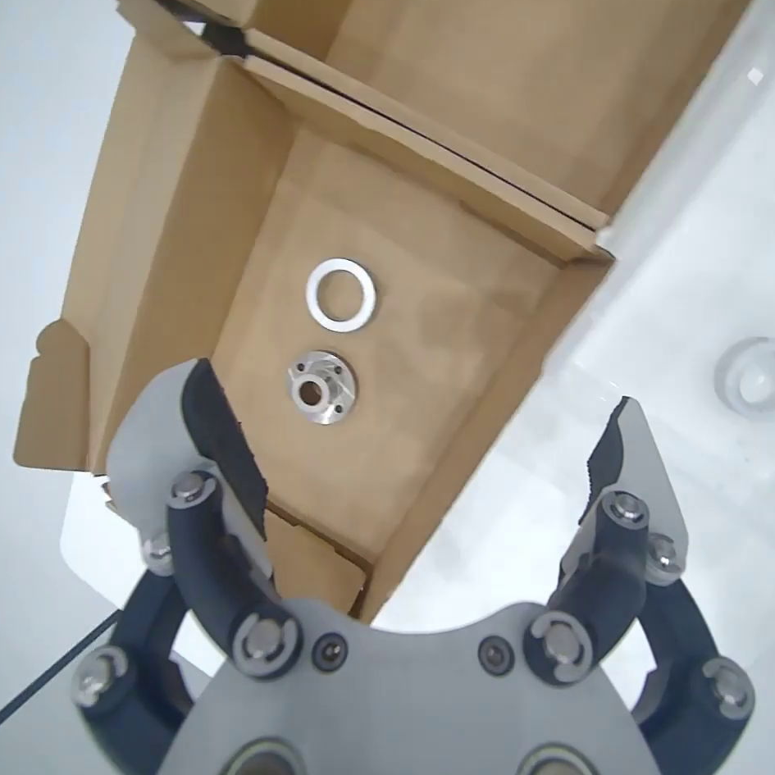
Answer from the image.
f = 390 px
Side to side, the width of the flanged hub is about 0.047 m.
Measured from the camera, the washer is 0.279 m away.
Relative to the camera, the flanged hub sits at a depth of 0.279 m.
